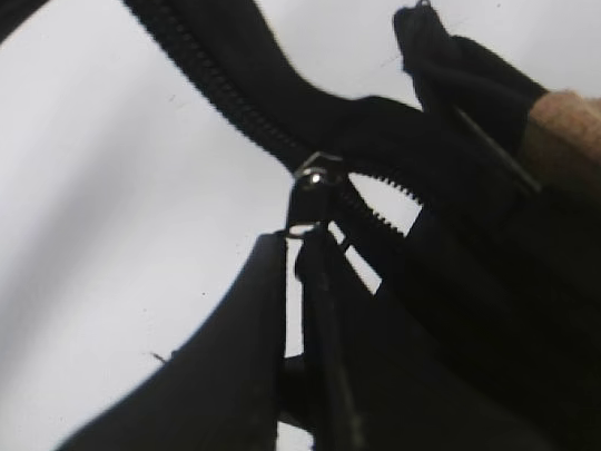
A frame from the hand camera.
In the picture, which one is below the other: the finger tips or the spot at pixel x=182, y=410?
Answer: The spot at pixel x=182, y=410 appears below the finger tips in the picture.
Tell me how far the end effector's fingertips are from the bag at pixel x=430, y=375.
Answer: 2.2 in, roughly.
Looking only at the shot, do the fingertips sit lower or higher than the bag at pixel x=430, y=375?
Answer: In the shot, the fingertips appear higher than the bag at pixel x=430, y=375.
